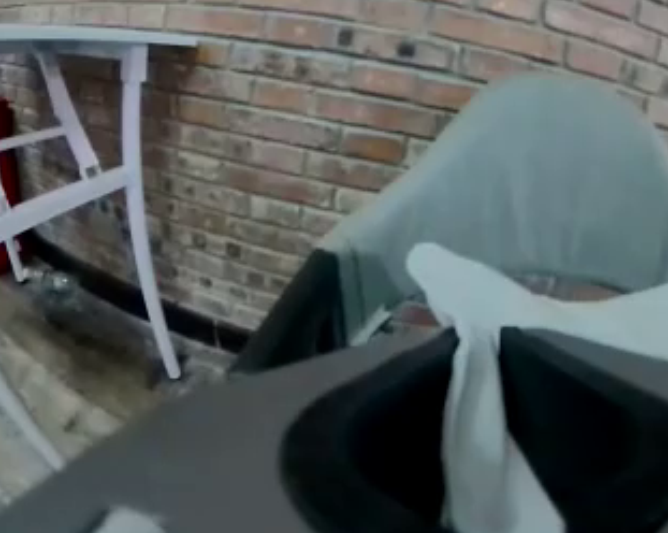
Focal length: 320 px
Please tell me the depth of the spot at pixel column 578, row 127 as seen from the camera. 281 millimeters
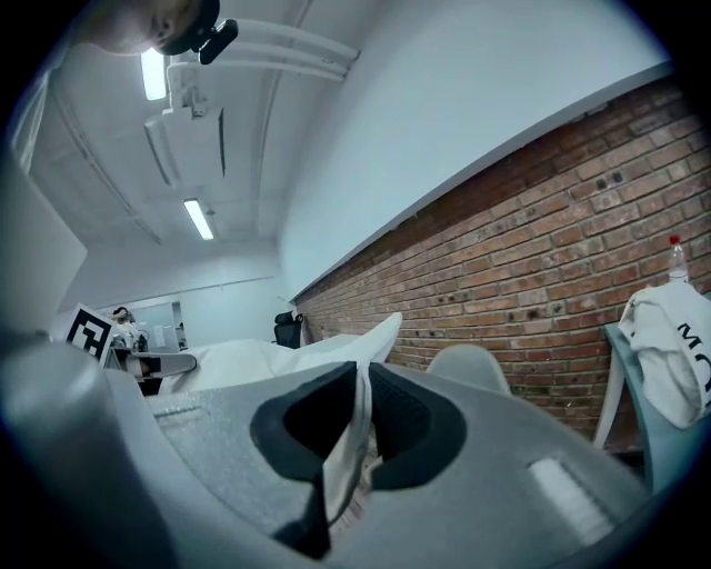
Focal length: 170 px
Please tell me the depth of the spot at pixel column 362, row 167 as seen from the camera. 916 millimeters
